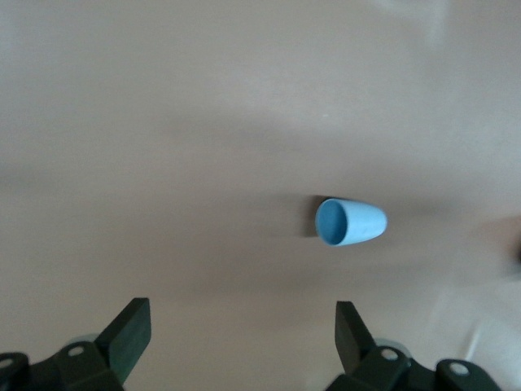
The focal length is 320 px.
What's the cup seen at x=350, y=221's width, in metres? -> It's about 0.074 m across.
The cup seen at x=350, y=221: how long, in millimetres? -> Estimated 123 mm.
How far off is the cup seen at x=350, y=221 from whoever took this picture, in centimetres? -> About 48.4 cm.
